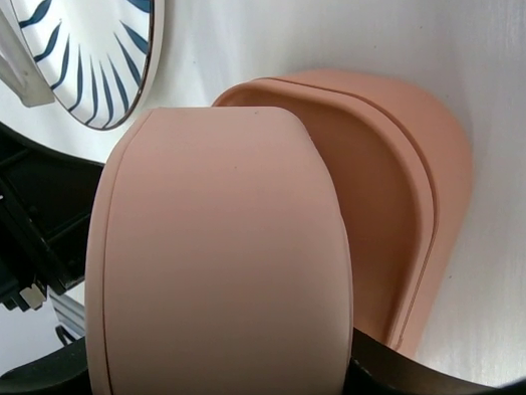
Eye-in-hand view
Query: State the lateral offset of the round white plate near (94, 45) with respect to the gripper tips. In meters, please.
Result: Roughly 0.099 meters to the left.
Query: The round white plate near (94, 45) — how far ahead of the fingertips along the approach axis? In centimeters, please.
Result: It's 20.7 centimeters.
